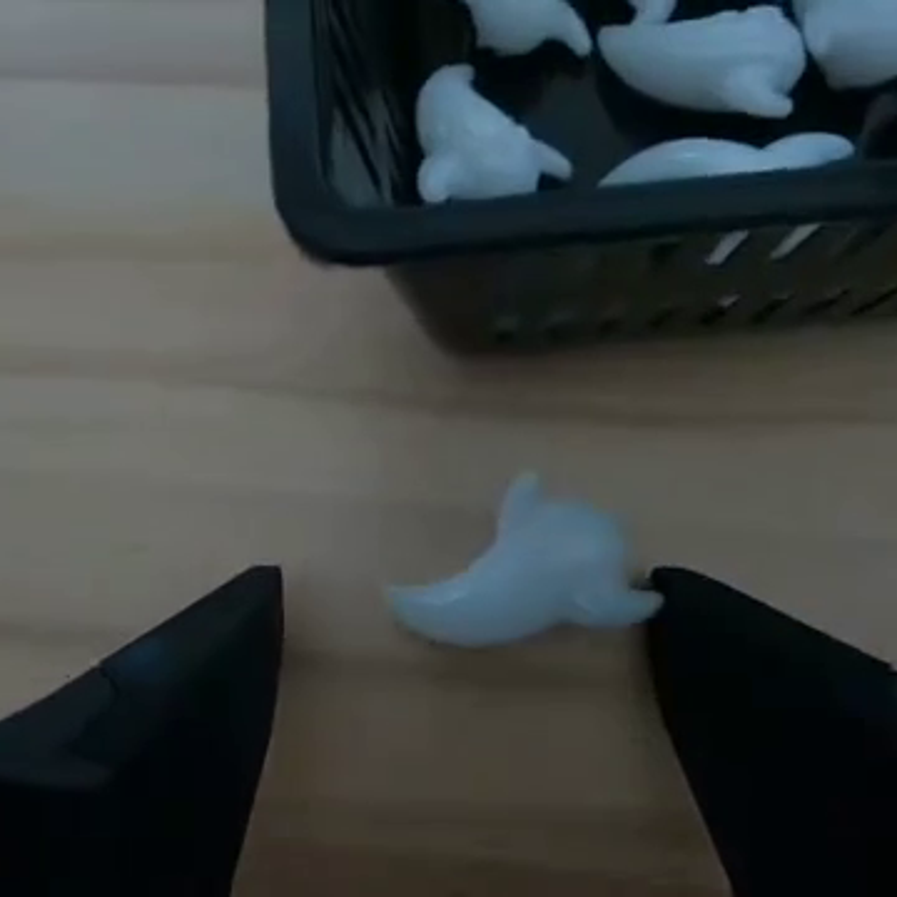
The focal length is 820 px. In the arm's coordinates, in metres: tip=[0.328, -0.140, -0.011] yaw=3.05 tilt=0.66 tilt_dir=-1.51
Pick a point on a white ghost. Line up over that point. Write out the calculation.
White ghost: pixel (519, 571)
Going straight down, the gripper lands at: (470, 589)
Gap right in the image ~ 0.007 m
Gap up in the image ~ 0.003 m
Image right, in the arm's axes = (cos(yaw), sin(yaw)) = (cos(3.05), sin(3.05)) = (-0.996, 0.091)
Image up, in the arm's axes = (-sin(yaw), cos(yaw)) = (-0.091, -0.996)
Move = gap right * image right + gap up * image up = 0.007 * (-0.996, 0.091) + 0.003 * (-0.091, -0.996) = (-0.007, -0.002) m
New position = tip + move = (0.328, -0.140) + (-0.007, -0.002) = (0.321, -0.142) m
Length of the move = sqrt((-0.007)**2 + (-0.002)**2) = 0.007 m
Already lined up (within 0.02 m)? 0.007 < 0.02, so yes
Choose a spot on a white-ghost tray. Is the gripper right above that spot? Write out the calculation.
White-ghost tray: pixel (340, 153)
Going straight down, the gripper lands at: (470, 589)
Gap right in the image ~ -0.010 m
Gap up in the image ~ 0.037 m
Image right, in the arm's axes = (cos(yaw), sin(yaw)) = (cos(3.05), sin(3.05)) = (-0.996, 0.091)
Image up, in the arm's axes = (-sin(yaw), cos(yaw)) = (-0.091, -0.996)
Move = gap right * image right + gap up * image up = -0.010 * (-0.996, 0.091) + 0.037 * (-0.091, -0.996) = (0.007, -0.038) m
New position = tip + move = (0.328, -0.140) + (0.007, -0.038) = (0.335, -0.178) m
Length of the move = sqrt(0.007**2 + (-0.038)**2) = 0.039 m
Lined up (within 0.02 m)? 0.039 >= 0.02, so no
